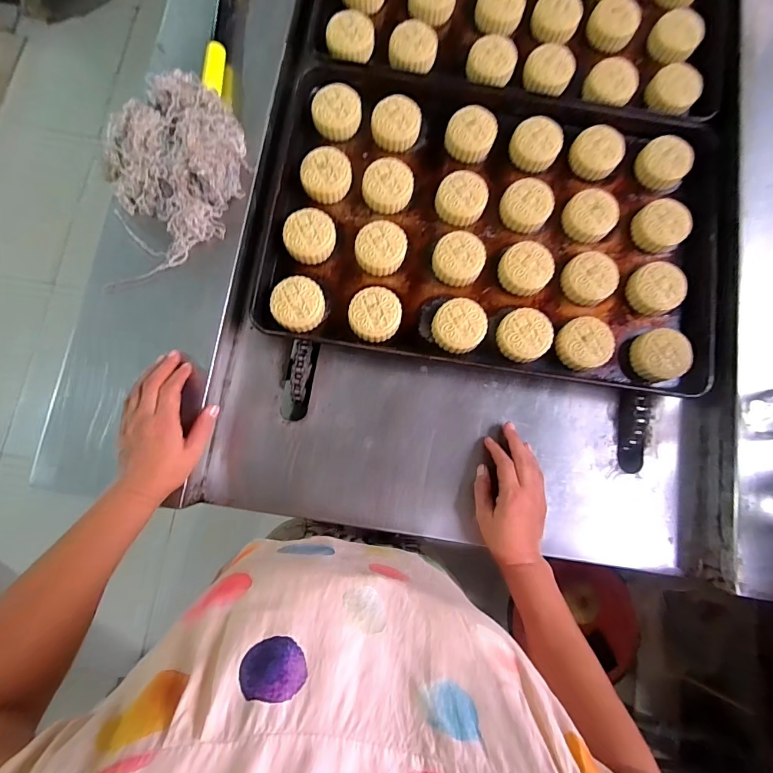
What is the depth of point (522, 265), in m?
0.520
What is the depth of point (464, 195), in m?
0.535
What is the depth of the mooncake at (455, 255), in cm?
53.7
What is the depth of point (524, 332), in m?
0.509
